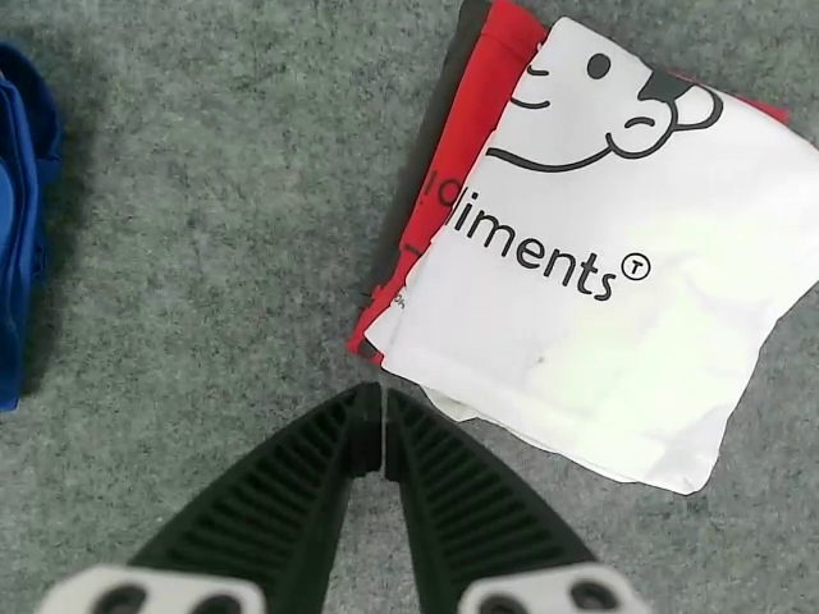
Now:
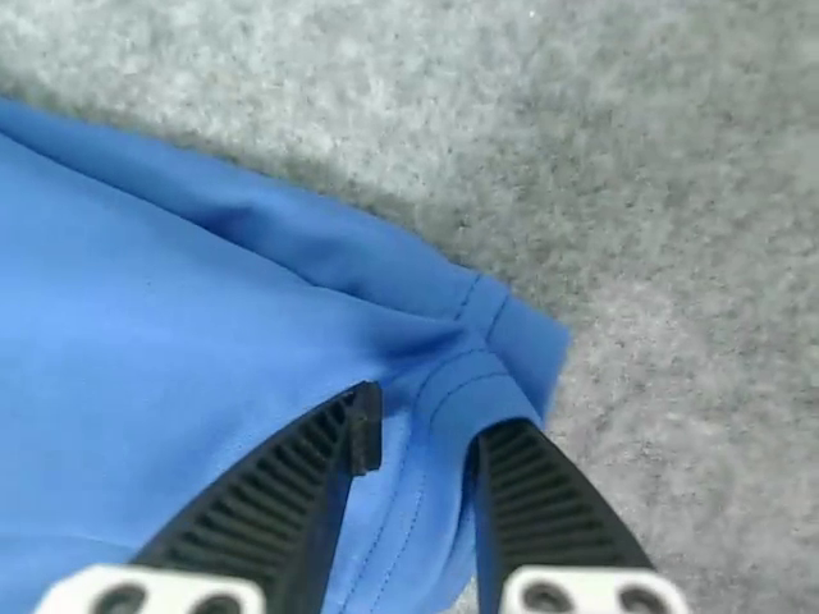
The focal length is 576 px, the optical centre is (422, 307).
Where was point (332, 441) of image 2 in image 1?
on the gripper
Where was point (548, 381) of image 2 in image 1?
[46, 97]
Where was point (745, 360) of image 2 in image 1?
[185, 70]
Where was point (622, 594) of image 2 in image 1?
on the gripper
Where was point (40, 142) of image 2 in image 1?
out of view
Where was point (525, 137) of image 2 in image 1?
out of view
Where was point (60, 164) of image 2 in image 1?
out of view
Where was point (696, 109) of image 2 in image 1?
out of view
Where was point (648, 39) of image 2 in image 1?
out of view
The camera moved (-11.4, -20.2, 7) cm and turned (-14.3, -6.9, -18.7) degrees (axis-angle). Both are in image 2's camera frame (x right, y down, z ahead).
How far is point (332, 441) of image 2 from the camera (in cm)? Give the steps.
Match in image 1: it moves with the camera, so can't triangulate
Depth by eye ≈ 11.1 cm
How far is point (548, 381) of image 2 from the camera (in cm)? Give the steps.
Match in image 1: (46, 97)
Lens distortion: small
Without the rotation = (46, 97) rotated by (14.3, 6.9, 18.7) degrees = (204, -179)
Disparity in y = -179 - 381 = -560 px
Pixels from centre = -179 - 307 = -486 px
Depth = (focal length · move down - pixels from centre · move ahead) / disparity = (576 · (-20.2) - (-486) · 7) / (-560) = (-11635.2 - (-3402)) / (-560) = -8233.2 / (-560) = 14.7 cm
